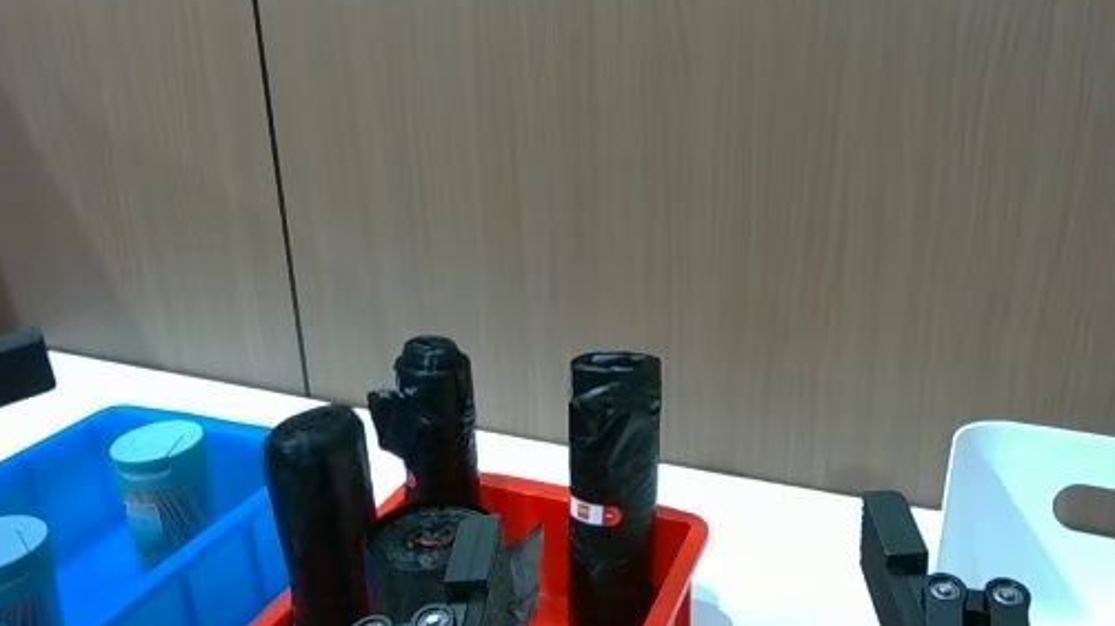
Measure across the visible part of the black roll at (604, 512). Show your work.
True size: about 4.0 cm
Endpoints: (571, 512), (651, 512)
Size in the image = 651 - 571 = 80 px
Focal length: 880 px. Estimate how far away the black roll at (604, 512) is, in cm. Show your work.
Distance from the camera = focal length * true size / size in the image = 880 * 4.0 / 80 = 44.0 cm
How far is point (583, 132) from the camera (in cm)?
59.8
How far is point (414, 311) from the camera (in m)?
0.685
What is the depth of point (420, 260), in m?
0.669
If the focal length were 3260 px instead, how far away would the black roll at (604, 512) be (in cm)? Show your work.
Distance from the camera = focal length * true size / size in the image = 3260 * 4.0 / 80 = 163.0 cm
